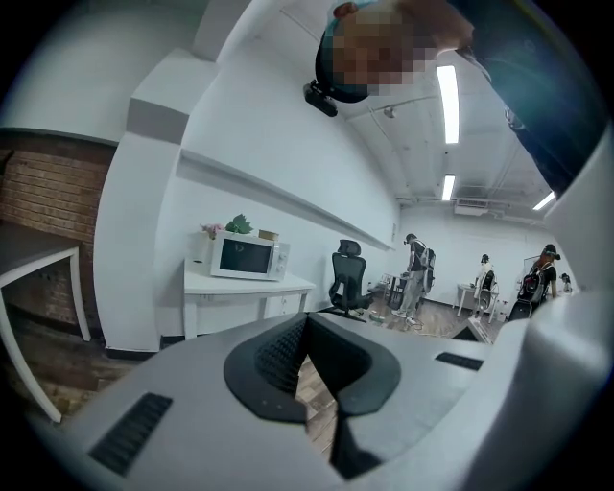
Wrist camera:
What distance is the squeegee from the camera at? Not in frame
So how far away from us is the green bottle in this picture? Not in frame
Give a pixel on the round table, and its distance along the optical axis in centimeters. No round table visible
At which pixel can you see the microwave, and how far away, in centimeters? [248, 256], 78 centimeters
